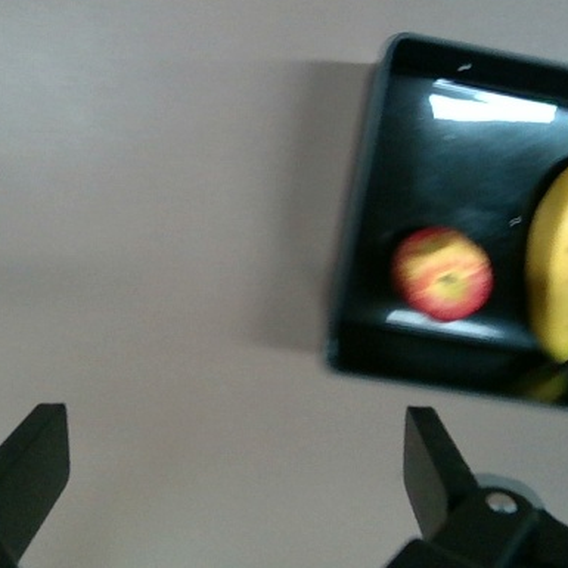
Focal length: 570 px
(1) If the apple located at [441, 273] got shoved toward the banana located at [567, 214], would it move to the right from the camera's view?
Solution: yes
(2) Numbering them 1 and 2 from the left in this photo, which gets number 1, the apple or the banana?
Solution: the apple
